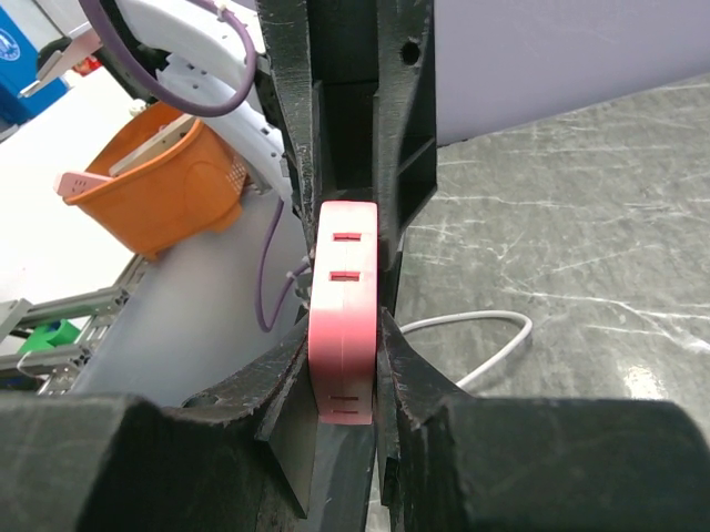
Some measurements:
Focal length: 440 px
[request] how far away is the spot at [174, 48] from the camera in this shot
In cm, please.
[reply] 38.8
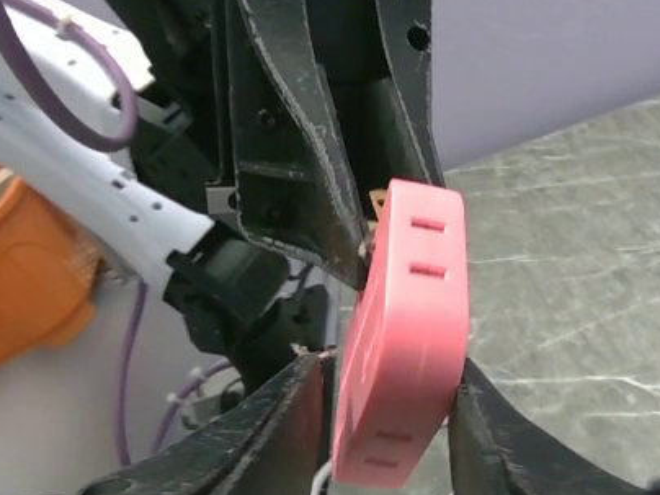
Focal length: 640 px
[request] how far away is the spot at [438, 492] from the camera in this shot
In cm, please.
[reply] 40.3
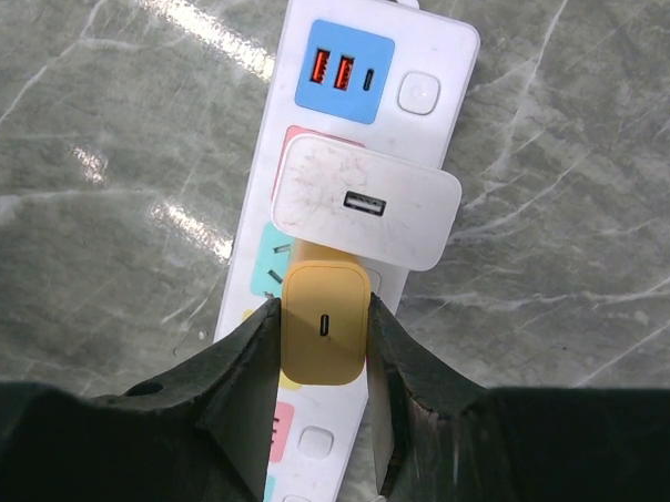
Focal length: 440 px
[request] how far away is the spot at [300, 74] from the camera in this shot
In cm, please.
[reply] 17.6
